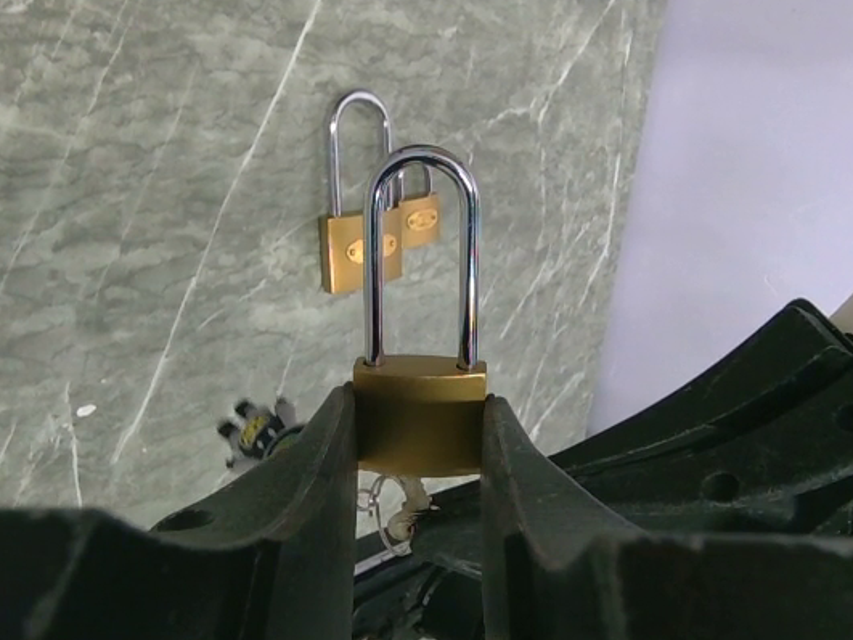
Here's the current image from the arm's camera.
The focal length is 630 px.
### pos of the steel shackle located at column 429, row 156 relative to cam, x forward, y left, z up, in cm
(12.3, 0.5, 3.4)

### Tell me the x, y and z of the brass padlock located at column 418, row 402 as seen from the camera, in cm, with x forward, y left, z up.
(13.8, 0.8, -1.6)

